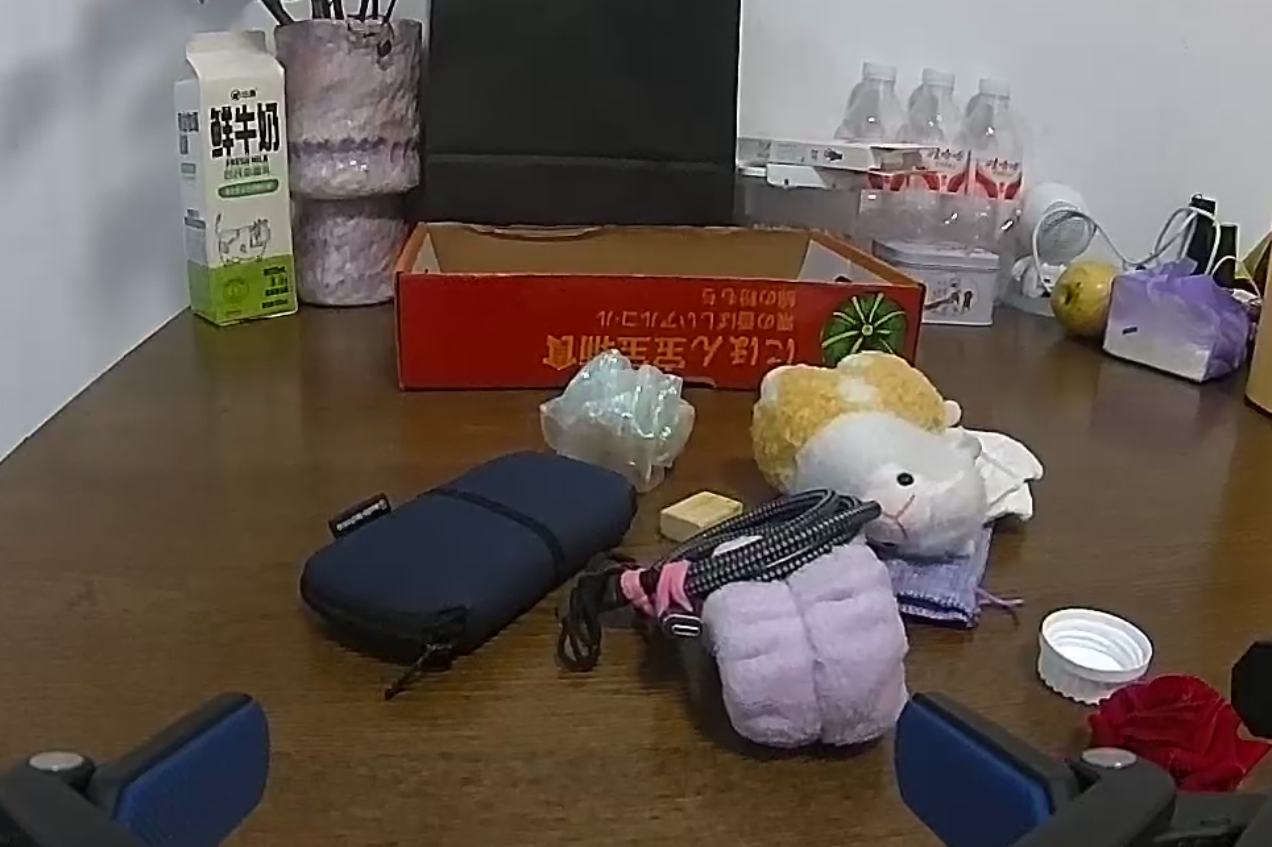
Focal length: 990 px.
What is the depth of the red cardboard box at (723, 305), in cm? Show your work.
Real size ≈ 32.1 cm
Edges: (397, 305), (920, 305)
Apparent size = 920 - 397 = 523 px
Distance = focal length × real size / apparent size = 990 × 32.1 / 523 = 60.8 cm
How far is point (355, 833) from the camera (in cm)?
23.9
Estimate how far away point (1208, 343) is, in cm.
66.4
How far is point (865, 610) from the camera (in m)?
0.27
